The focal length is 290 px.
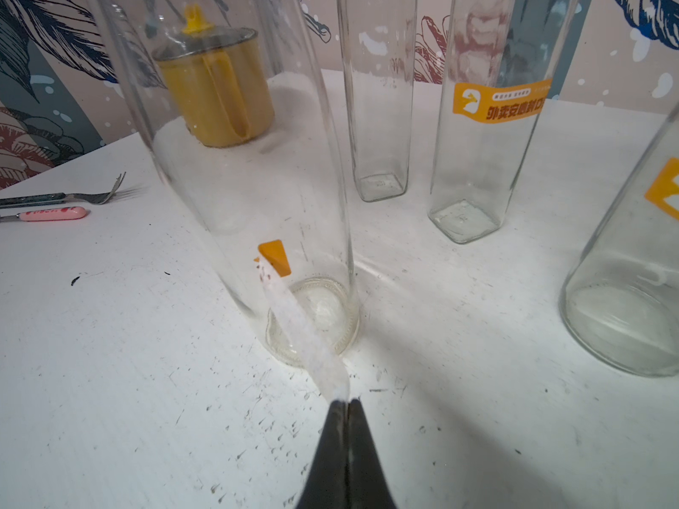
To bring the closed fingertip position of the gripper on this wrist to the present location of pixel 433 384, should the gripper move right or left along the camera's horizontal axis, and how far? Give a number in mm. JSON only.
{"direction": "right", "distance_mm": 57}

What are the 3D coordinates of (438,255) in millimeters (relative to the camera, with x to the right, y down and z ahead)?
(88, 1, 250)

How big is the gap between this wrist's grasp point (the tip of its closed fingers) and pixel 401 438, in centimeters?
9.0

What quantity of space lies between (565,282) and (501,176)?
84 mm

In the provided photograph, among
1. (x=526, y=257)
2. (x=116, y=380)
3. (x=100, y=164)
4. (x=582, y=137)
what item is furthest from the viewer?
(x=100, y=164)

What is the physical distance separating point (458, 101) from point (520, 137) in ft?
0.17

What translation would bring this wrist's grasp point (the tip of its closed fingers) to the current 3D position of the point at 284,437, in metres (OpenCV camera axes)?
(-0.035, 0.052, 0.076)

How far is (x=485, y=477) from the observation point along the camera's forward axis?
0.485 feet

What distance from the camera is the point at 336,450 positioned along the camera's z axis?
0.07 metres

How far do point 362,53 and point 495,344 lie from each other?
0.740 ft

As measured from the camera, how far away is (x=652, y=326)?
143 millimetres

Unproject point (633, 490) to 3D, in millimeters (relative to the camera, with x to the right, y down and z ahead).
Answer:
(144, 107, 137)

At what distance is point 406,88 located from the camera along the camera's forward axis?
0.796 feet

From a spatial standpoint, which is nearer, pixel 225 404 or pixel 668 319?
pixel 668 319

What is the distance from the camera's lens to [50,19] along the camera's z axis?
0.46 meters

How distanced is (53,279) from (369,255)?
31.6cm

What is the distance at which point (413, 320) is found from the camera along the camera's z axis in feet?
0.70

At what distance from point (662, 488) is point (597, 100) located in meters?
0.49

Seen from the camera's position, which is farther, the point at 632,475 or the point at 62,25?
the point at 62,25

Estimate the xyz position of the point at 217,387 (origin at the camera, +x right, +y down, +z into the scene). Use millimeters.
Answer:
(-83, 84, 198)

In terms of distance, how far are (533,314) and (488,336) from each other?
0.04 meters

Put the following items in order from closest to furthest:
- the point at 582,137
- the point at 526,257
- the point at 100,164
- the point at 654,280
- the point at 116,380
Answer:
1. the point at 654,280
2. the point at 116,380
3. the point at 526,257
4. the point at 582,137
5. the point at 100,164

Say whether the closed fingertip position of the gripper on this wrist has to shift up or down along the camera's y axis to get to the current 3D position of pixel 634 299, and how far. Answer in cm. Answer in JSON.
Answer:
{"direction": "up", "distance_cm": 2.8}

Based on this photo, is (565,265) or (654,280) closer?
(654,280)

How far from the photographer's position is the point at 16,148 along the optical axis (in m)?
0.48

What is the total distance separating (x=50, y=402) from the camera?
0.21 meters

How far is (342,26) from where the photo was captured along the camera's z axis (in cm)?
21.6
